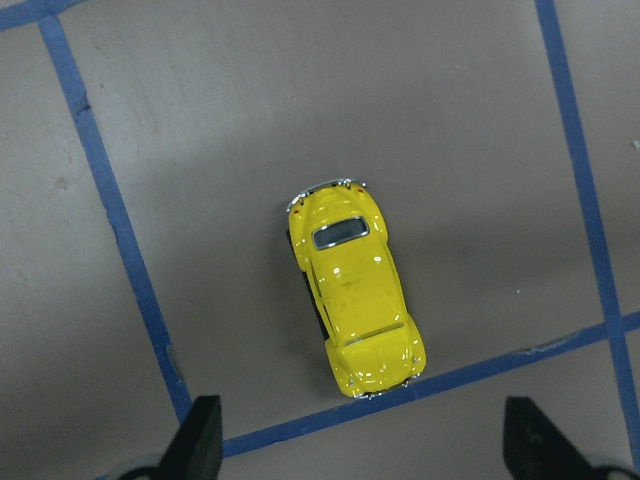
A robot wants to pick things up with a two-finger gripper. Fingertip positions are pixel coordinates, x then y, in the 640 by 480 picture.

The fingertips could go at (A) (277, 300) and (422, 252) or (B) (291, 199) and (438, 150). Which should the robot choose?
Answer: A

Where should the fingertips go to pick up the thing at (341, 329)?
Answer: [[294, 306], [412, 267]]

